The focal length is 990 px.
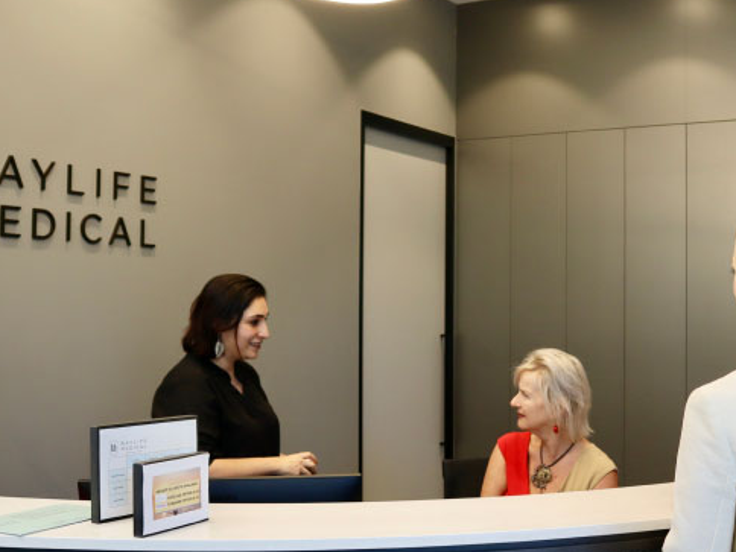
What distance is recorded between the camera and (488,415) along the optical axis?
22.9ft

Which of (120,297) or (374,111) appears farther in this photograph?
(374,111)

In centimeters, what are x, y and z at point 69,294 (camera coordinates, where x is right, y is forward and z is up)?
(-128, 431, -8)

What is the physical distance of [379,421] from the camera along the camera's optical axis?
640 centimetres

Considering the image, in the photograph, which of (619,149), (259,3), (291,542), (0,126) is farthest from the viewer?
(619,149)

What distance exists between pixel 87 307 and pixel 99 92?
3.16ft

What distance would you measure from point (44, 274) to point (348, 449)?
246 centimetres

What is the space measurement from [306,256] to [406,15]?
1974 millimetres

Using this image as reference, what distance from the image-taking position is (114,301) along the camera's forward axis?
178 inches

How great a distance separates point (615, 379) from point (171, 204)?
10.8 feet

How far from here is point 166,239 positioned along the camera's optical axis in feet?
15.8

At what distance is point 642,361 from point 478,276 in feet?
4.38

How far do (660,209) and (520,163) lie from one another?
106 cm

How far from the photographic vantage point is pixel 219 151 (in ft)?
16.9

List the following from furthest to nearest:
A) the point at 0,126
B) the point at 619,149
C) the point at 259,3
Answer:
1. the point at 619,149
2. the point at 259,3
3. the point at 0,126

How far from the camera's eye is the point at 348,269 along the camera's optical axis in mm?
6070

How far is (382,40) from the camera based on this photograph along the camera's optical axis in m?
6.41

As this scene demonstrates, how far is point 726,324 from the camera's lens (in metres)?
6.20

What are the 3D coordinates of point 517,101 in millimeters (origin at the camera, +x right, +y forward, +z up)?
(1065, 6998, 1242)

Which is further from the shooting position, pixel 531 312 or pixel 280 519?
pixel 531 312

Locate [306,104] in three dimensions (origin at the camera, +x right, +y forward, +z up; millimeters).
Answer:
(-355, 5768, 997)

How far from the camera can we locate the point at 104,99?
4.49 meters

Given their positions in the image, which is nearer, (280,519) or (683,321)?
(280,519)
